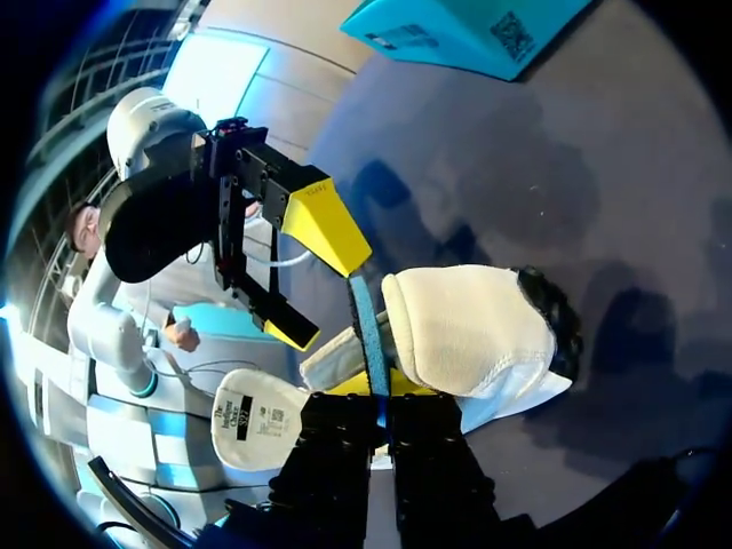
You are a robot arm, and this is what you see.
Find the distance between the spot at (236, 289) and the camera.

16.1 cm

Which of these is closer to the viewer: the spot at (379, 257) or the spot at (572, 196)?

the spot at (572, 196)

How distant is the spot at (244, 101) from the spot at (334, 276)?

166.4 cm

From where this photo was taken, how far away is the spot at (336, 166)?

44.8 cm

Distance between the spot at (336, 166) and the spot at (572, 196) please

43.5 cm

Depth of the spot at (244, 101) minus depth of the spot at (231, 285)?

93.3 cm

